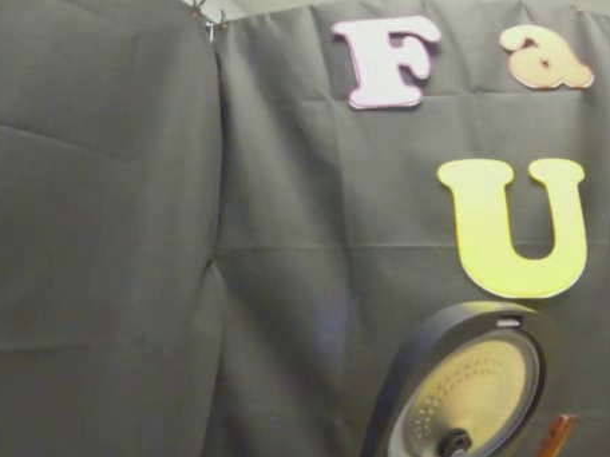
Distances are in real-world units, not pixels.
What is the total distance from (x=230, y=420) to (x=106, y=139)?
2.669ft

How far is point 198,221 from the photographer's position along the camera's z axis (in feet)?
3.364

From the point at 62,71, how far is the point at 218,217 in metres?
0.577

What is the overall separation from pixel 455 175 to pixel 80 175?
0.819m

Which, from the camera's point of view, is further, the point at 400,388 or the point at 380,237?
the point at 380,237

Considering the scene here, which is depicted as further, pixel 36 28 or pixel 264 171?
pixel 264 171

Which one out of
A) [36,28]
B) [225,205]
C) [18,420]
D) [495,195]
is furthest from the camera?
[225,205]

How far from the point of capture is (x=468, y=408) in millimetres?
475

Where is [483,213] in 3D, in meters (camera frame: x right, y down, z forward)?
(0.417, -0.051, 0.923)

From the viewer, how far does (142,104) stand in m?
0.921

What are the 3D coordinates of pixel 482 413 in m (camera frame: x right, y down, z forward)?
(0.254, 0.247, 0.478)

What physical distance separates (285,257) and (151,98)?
0.548m

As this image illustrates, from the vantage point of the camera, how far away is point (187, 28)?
47.24 inches

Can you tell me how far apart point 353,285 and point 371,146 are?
39.0 centimetres

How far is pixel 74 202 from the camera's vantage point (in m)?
0.699

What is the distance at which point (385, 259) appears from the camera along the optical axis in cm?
97.4

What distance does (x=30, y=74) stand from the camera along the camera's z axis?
2.112 feet

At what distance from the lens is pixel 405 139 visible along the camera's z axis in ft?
3.425

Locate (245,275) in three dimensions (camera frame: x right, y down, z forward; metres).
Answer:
(-0.147, 0.133, 1.046)

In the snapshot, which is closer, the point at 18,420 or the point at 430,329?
the point at 430,329

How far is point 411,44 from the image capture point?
1118mm

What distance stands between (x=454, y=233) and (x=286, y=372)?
1.755 ft

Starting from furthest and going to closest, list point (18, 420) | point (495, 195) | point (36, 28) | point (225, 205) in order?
1. point (225, 205)
2. point (495, 195)
3. point (36, 28)
4. point (18, 420)
